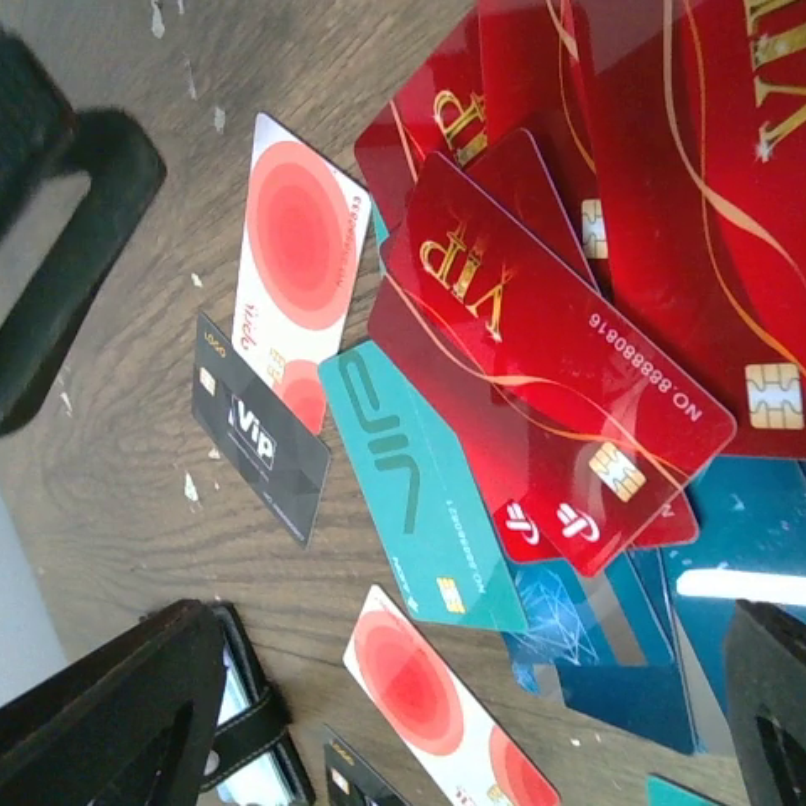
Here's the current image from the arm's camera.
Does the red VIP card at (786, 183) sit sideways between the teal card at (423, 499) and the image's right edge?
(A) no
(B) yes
B
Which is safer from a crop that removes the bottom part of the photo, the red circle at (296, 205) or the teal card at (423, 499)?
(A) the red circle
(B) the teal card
A
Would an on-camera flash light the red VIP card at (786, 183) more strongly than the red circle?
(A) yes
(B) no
A
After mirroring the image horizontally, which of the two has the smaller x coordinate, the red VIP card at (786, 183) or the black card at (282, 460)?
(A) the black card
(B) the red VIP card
B
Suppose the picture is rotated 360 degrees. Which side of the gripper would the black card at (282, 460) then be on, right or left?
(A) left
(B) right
A
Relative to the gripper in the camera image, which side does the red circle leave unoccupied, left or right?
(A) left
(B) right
B
